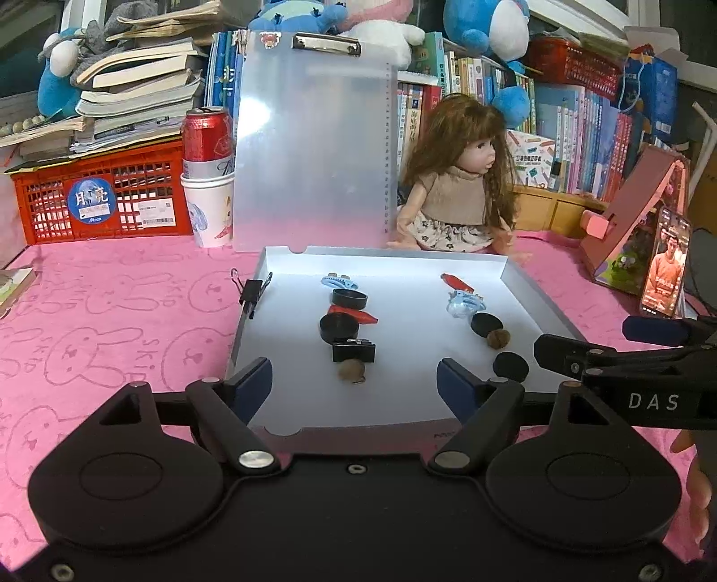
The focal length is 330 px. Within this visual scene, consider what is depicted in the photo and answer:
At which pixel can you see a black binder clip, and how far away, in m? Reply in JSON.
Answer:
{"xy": [354, 352], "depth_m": 0.261}

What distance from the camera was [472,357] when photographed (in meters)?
0.28

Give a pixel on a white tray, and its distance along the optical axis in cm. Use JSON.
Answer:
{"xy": [403, 405], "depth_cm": 23.3}

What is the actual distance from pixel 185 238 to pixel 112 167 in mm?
167

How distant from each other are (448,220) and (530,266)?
150 mm

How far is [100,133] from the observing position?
34.2 cm

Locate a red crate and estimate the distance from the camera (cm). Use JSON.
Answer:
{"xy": [99, 197], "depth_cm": 40.2}

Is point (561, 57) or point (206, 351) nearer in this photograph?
point (206, 351)

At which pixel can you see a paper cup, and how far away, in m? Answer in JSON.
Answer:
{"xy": [209, 185], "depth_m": 0.375}

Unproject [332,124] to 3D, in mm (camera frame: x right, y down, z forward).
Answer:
(-34, -217, 425)

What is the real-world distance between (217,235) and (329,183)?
167 millimetres

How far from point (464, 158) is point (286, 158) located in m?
0.24

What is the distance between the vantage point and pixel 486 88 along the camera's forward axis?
1.646 ft

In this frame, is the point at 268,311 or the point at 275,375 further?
the point at 268,311

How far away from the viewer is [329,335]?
0.910ft

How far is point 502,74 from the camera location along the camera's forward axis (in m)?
0.49

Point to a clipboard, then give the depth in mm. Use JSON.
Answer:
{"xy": [314, 143], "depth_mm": 423}

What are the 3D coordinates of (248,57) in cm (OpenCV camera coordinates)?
(-14.8, -30.8, 36.5)

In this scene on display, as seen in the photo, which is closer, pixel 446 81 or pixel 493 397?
pixel 493 397

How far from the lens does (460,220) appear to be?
0.47 metres

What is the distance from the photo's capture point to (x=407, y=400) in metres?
0.24

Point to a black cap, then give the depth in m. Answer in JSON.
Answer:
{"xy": [339, 327], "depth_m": 0.287}

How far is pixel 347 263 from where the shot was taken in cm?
37.7
